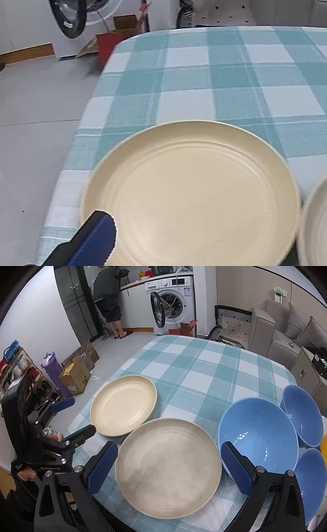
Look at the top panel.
Compute the norm of the vector from the spot at [251, 258] to the table @ [278, 76]. Use centimetres.
about 30.5 cm
Has the spot at [12, 157] got more than 200 cm of space between it and the camera? True or false?
false
I'd like to know which is nearer the camera: the spot at [241, 142] or the table @ [278, 76].
the spot at [241, 142]
How far off is the spot at [294, 256] from whoever took this picture in centimetres?
about 20.1 cm
